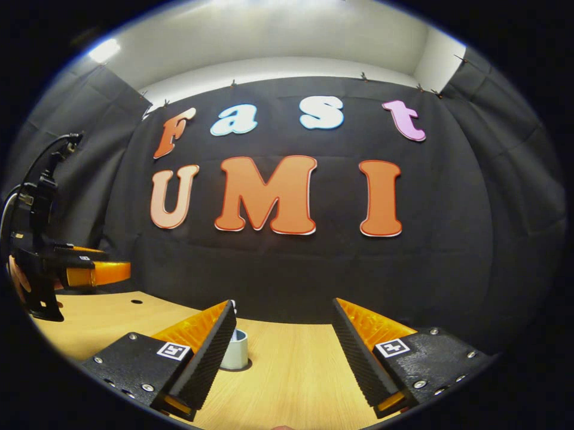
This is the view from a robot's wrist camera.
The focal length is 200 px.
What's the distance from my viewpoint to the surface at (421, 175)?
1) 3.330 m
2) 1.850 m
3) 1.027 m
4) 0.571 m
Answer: 4
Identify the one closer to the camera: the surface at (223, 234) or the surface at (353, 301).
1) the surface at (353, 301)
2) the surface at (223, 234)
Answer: 1
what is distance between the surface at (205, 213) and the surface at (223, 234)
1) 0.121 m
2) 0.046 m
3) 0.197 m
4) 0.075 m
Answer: 1
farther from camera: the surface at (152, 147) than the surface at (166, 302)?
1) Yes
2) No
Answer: 1
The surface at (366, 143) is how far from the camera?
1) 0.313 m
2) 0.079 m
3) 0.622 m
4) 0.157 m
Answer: 3
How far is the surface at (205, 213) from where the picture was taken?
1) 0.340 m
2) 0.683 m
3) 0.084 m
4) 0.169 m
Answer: 2
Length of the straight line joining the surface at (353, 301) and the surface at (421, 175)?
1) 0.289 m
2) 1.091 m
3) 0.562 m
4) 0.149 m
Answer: 3
